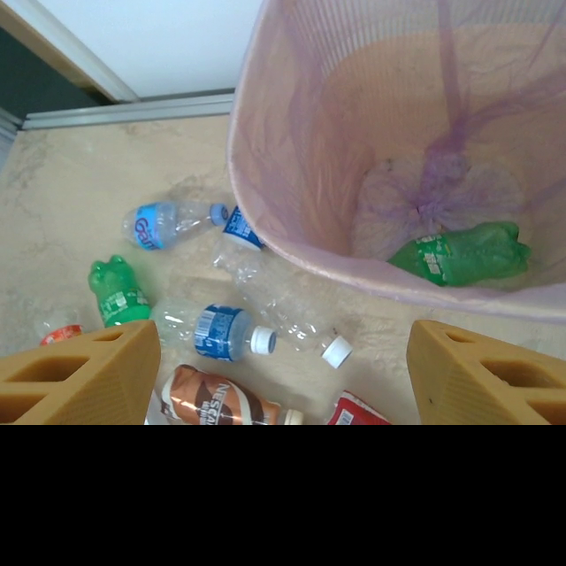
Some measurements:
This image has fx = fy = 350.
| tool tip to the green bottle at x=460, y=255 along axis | 0.23 m. |
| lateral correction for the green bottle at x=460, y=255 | Right. |
